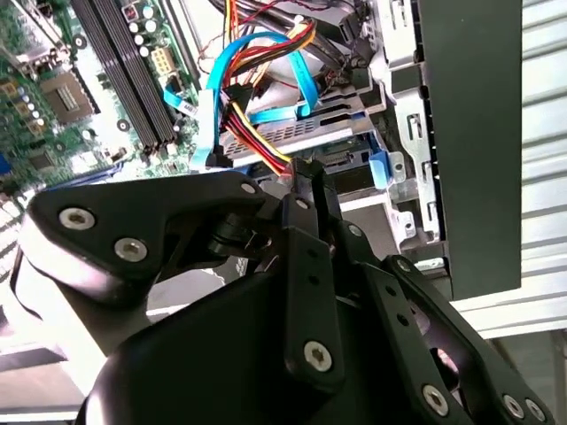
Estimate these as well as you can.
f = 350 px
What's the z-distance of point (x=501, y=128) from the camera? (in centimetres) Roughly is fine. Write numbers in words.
fifteen centimetres
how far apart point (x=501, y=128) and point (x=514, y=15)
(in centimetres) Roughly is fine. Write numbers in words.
four centimetres
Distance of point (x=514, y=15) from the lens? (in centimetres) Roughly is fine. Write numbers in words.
thirteen centimetres
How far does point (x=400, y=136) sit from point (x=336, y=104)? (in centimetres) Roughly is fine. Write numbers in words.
nine centimetres
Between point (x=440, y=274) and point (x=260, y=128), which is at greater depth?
point (x=260, y=128)
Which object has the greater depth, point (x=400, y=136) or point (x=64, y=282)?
point (x=400, y=136)
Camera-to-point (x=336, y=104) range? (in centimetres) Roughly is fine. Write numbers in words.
twenty-four centimetres
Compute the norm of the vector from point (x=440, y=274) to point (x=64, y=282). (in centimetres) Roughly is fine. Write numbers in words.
eighteen centimetres
